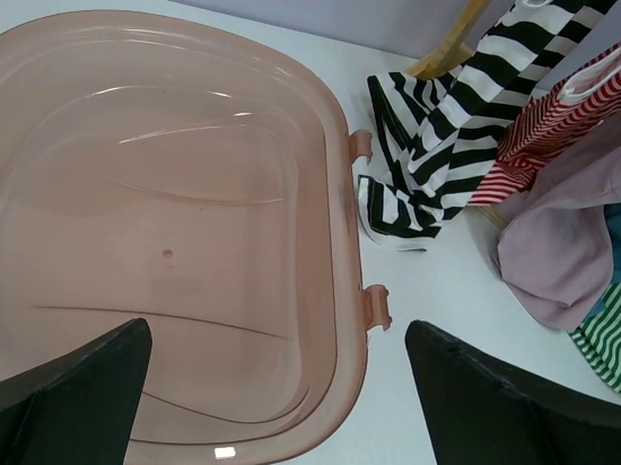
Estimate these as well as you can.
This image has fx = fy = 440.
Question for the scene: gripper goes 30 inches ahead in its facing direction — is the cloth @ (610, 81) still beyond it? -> Nope.
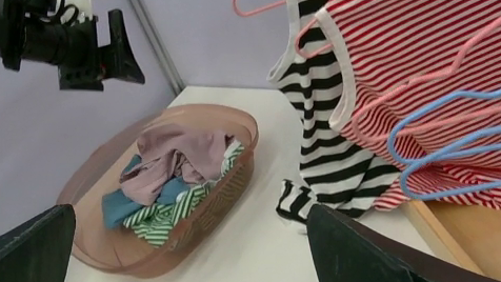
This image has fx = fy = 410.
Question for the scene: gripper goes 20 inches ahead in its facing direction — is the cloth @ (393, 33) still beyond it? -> Nope.
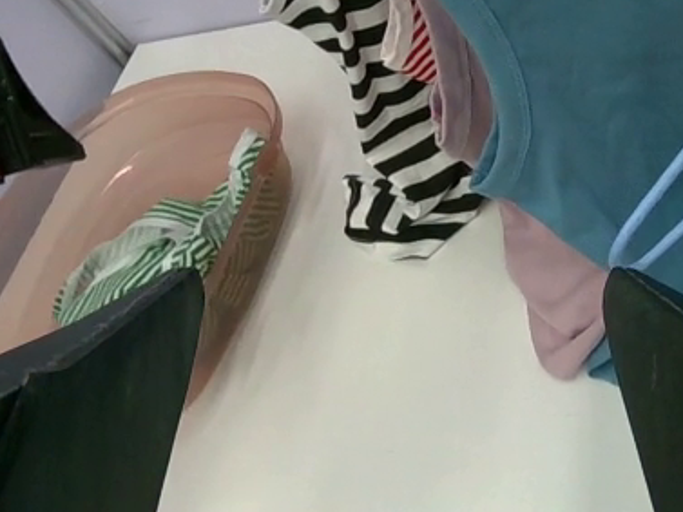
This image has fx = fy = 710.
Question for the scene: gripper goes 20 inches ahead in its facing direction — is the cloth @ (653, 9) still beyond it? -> Nope.
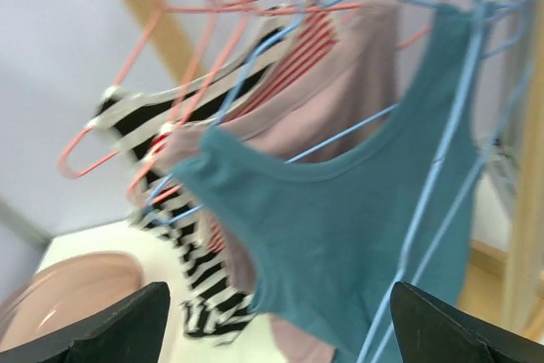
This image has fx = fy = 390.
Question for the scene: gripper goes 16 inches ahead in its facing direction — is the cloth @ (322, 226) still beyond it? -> Nope.
